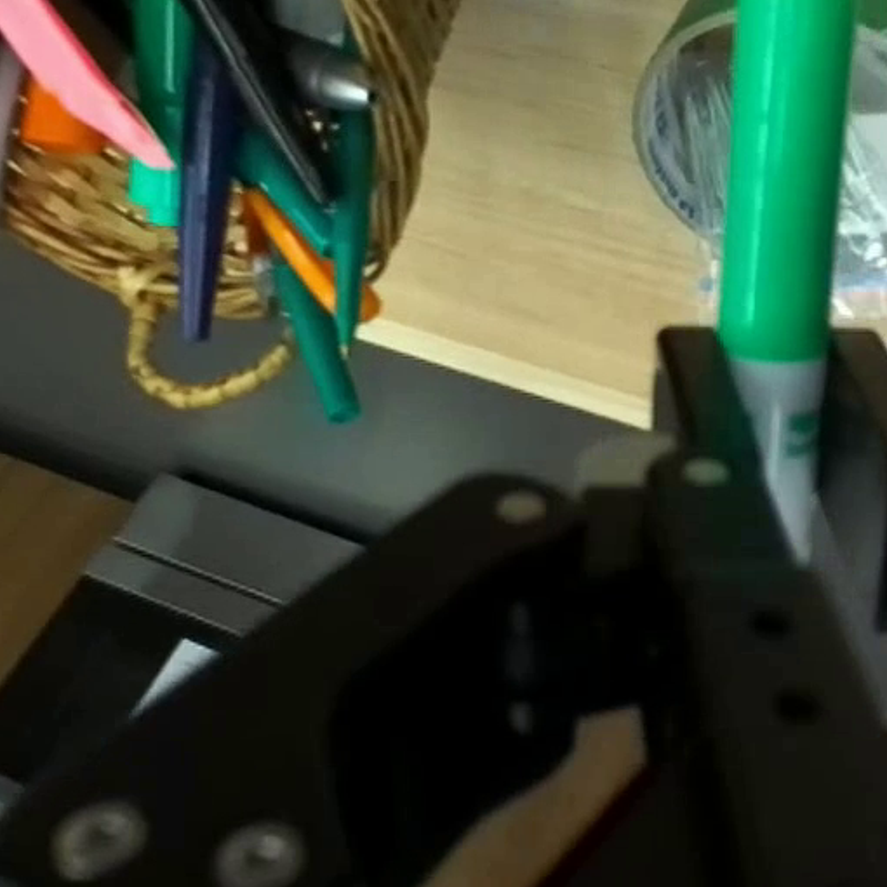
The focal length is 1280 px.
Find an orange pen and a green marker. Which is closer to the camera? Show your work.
Orange pen: pixel (263, 214), depth ≈ 28.6 cm
Green marker: pixel (797, 6), depth ≈ 14.6 cm
Depths: 14.6 < 28.6
Closer: green marker
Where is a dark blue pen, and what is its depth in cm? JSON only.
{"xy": [202, 254], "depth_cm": 27.3}
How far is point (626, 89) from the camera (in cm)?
37.9
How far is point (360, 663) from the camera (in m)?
0.097
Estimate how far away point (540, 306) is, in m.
0.464
